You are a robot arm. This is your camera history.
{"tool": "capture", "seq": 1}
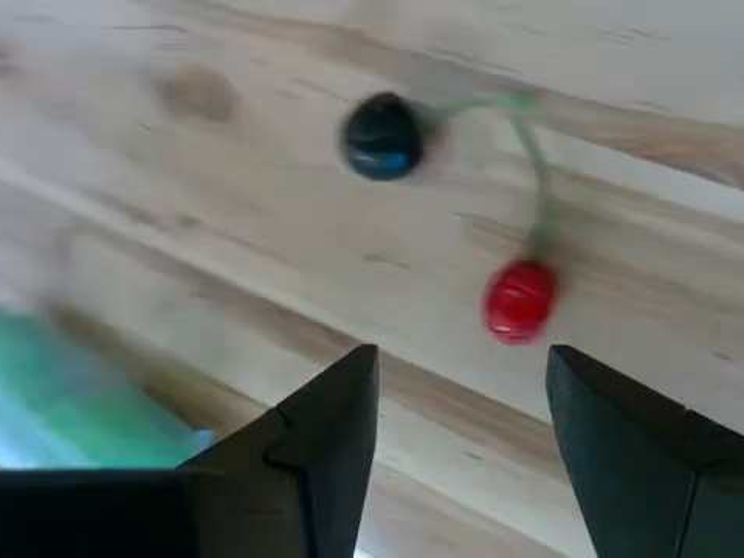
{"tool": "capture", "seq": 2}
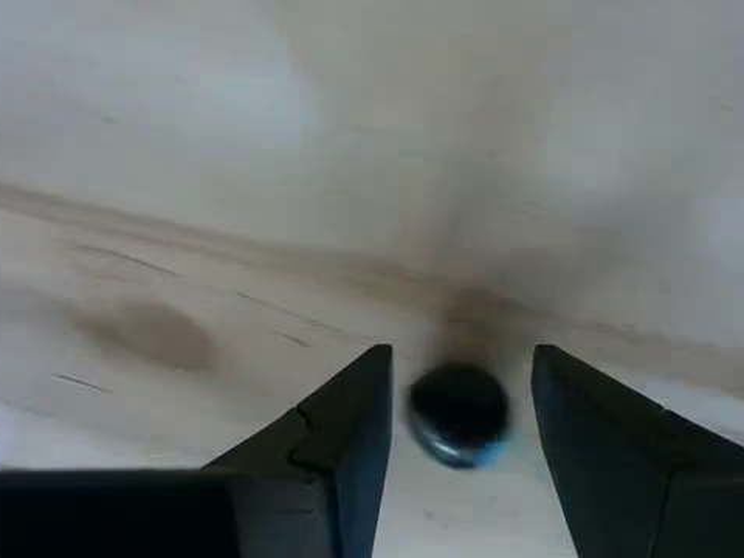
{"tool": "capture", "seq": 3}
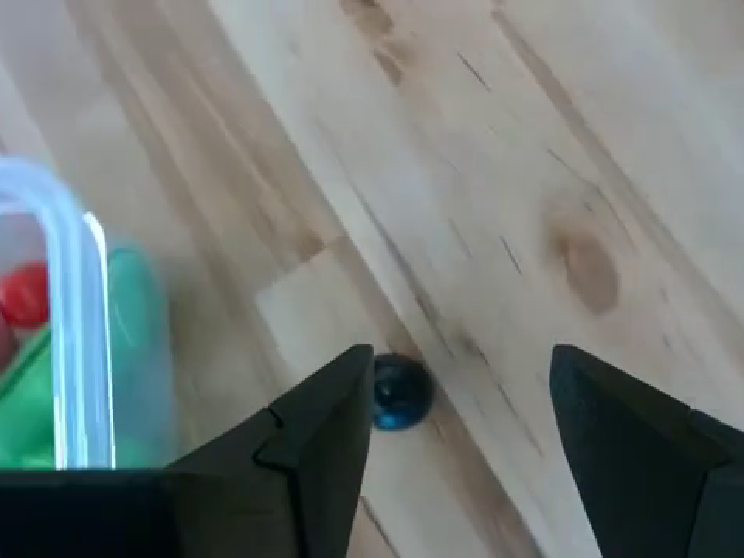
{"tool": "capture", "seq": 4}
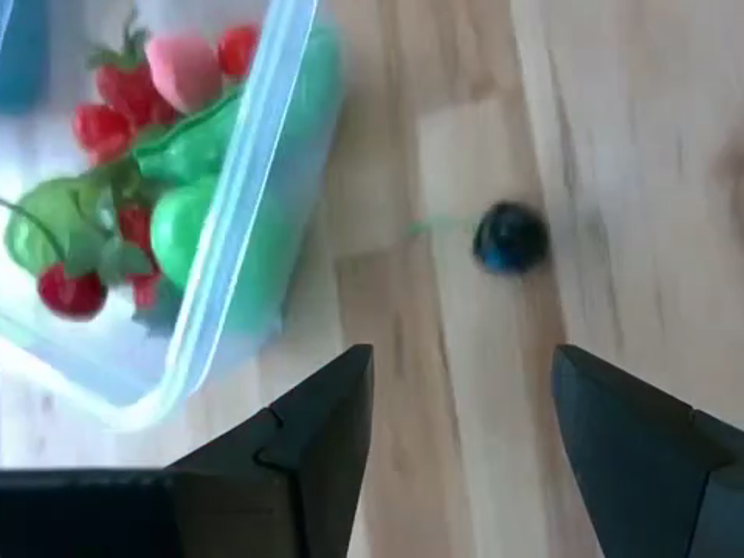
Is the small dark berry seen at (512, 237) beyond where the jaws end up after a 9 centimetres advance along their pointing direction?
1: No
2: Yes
1
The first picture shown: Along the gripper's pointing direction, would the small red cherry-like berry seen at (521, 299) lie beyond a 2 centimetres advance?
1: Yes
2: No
1
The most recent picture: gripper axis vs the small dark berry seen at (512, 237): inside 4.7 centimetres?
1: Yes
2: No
1
